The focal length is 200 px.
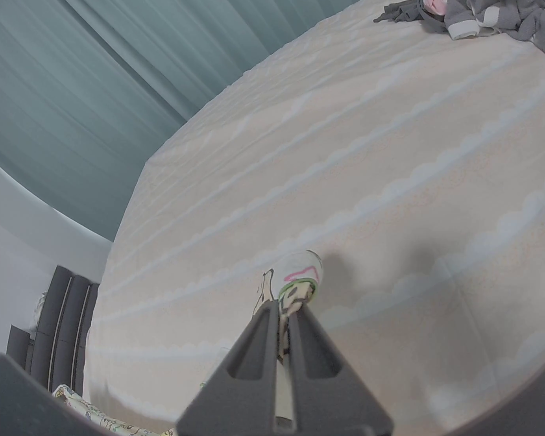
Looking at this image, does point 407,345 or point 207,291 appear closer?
point 407,345

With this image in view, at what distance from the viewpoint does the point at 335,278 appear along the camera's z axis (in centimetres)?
15.7

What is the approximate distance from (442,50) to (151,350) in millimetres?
609

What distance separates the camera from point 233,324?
0.191m

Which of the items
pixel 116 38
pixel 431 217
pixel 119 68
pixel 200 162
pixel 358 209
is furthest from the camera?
pixel 119 68

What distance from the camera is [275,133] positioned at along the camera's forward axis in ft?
1.042

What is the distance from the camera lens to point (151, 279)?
0.330 metres

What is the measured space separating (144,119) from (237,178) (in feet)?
3.998

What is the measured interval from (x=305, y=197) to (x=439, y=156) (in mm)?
138

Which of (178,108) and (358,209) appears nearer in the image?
(358,209)

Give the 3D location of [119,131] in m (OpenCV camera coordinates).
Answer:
(-1.046, -0.554, 1.101)

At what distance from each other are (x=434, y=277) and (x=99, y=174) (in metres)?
1.942

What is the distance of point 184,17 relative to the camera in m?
0.702

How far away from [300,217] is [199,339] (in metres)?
0.174

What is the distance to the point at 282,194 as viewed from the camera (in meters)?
0.240

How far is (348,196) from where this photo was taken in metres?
0.184

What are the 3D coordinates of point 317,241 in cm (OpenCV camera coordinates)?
(4.1, 2.2, 18.3)

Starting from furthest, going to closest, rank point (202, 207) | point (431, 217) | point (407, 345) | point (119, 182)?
point (119, 182) → point (202, 207) → point (431, 217) → point (407, 345)

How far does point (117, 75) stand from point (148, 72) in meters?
0.221

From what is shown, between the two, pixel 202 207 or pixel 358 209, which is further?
pixel 202 207

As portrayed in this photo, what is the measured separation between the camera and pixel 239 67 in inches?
38.13

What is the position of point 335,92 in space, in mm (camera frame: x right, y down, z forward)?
(100, -196, 276)

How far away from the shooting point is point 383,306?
0.126 meters
